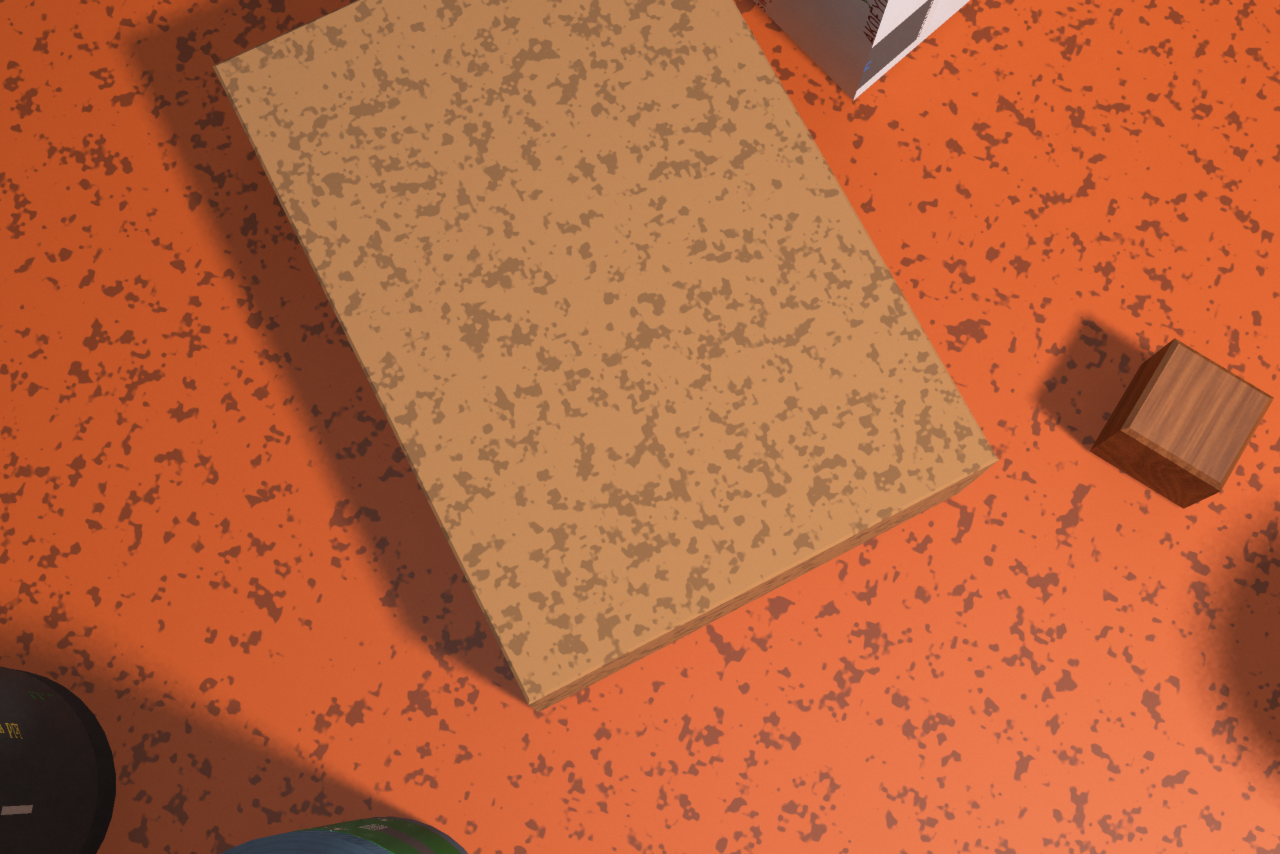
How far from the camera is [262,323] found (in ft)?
1.445

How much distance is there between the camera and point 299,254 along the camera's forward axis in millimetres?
445

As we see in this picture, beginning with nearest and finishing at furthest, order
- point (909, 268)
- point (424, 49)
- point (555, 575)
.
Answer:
1. point (555, 575)
2. point (424, 49)
3. point (909, 268)

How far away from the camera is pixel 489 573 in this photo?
0.376m

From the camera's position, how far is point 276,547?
1.399ft

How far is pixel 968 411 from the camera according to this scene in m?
0.386

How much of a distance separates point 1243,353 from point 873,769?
160mm

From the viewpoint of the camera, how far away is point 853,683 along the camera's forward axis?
16.55 inches

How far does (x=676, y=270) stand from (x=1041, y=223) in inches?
4.86

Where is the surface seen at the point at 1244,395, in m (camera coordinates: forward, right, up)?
(0.409, 0.160, 0.008)

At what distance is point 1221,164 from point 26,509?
1.170 feet

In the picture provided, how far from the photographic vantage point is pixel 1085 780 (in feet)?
1.364

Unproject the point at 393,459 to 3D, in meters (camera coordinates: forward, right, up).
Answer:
(0.432, -0.069, -0.009)

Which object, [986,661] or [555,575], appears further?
[986,661]

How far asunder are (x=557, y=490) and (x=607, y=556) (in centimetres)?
2.0

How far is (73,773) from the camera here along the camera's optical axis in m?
0.380

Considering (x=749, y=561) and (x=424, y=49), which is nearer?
(x=749, y=561)
